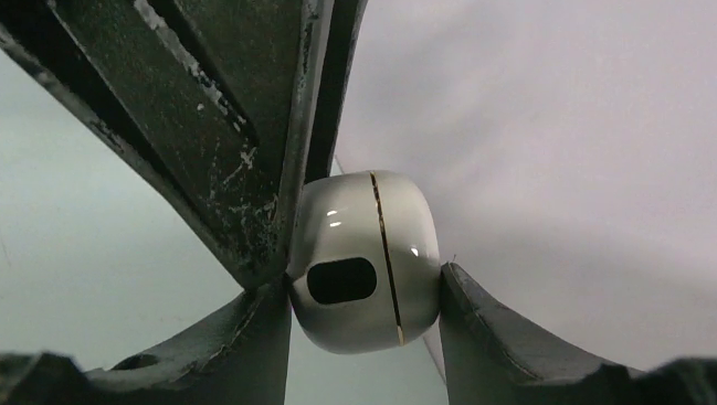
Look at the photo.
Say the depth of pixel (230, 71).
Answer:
The camera is 3.7 in from pixel (230, 71).
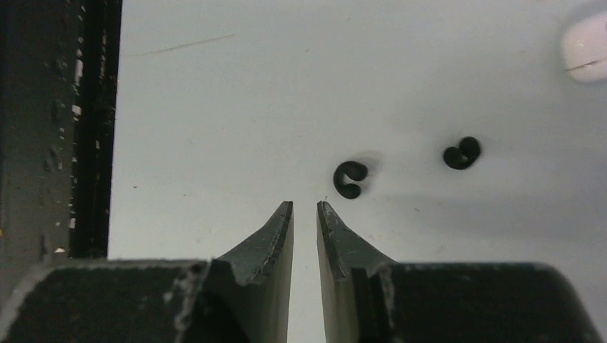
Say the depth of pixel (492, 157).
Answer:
The camera is 9.2 in from pixel (492, 157).
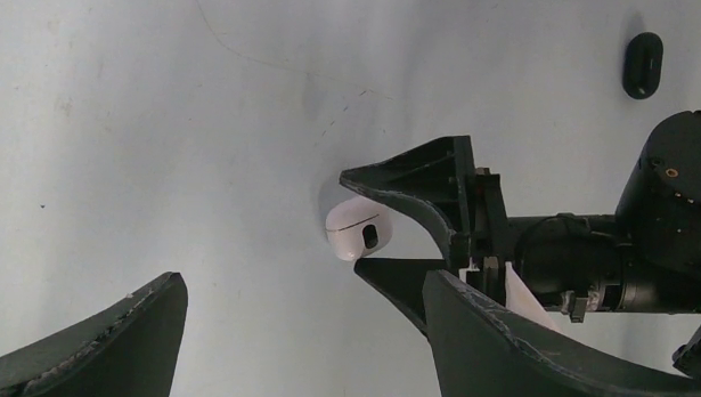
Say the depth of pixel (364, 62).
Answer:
The camera is 15.0 in from pixel (364, 62).
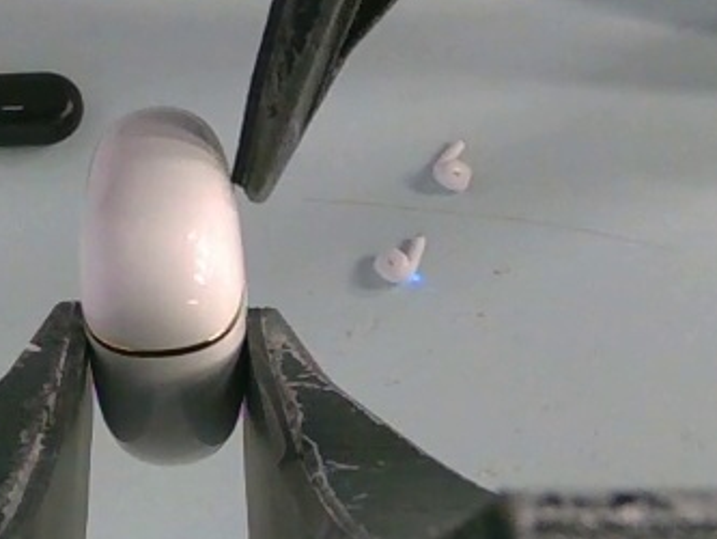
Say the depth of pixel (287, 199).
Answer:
The camera is 18.3 in from pixel (287, 199).
